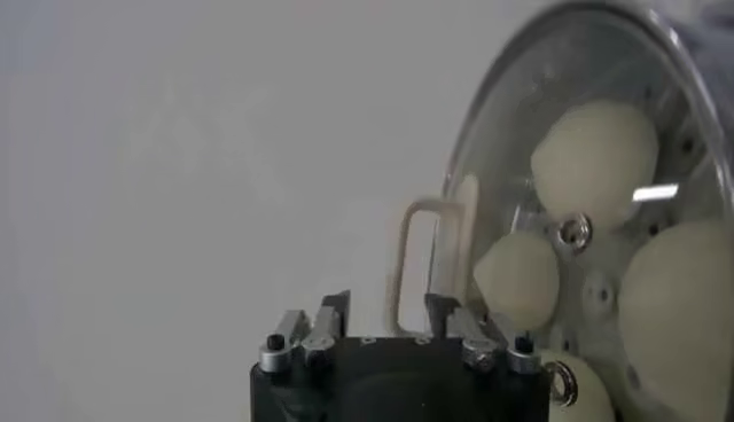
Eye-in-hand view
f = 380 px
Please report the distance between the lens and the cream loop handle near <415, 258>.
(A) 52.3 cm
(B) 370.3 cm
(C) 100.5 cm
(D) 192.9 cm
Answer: (A)
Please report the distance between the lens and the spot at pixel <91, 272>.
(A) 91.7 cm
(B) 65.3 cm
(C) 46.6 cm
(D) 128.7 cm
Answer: (C)
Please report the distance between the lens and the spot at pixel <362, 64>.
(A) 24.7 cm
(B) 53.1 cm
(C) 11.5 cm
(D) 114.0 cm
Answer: (B)
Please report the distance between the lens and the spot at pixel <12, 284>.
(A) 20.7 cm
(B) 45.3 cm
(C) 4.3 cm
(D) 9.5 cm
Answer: (B)
